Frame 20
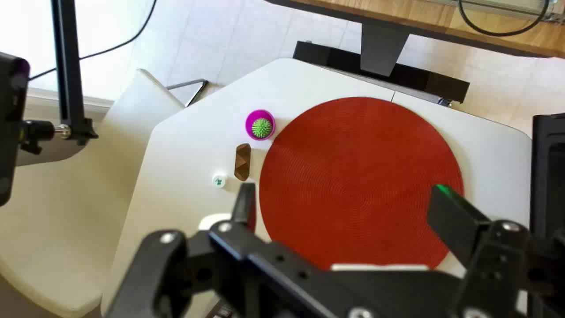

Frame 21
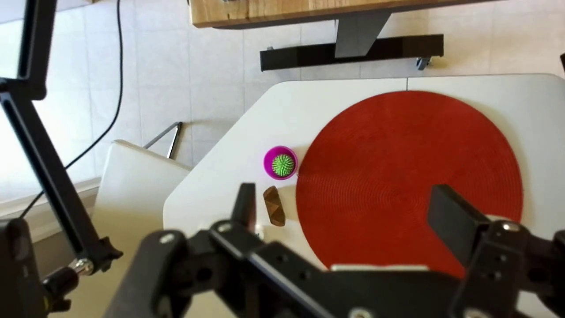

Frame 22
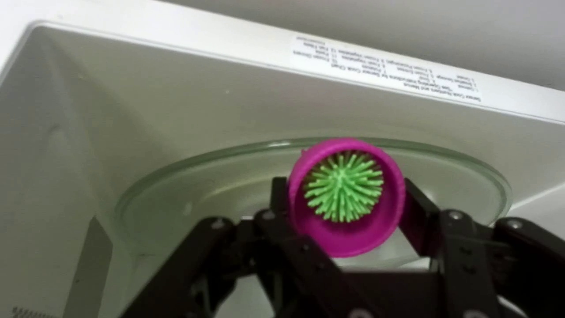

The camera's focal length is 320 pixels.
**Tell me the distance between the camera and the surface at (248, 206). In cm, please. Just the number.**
28.8

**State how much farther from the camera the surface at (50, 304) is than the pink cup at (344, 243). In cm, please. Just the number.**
3.7

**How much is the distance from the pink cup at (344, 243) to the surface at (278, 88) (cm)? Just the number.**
9.1

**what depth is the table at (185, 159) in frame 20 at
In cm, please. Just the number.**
68.9

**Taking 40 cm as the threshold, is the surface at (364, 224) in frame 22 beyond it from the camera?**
no

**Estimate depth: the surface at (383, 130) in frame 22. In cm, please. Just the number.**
21.6

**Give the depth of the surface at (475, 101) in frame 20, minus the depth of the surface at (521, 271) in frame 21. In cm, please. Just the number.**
114.8

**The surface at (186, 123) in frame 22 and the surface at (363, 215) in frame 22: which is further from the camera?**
surface at (186, 123) in frame 22

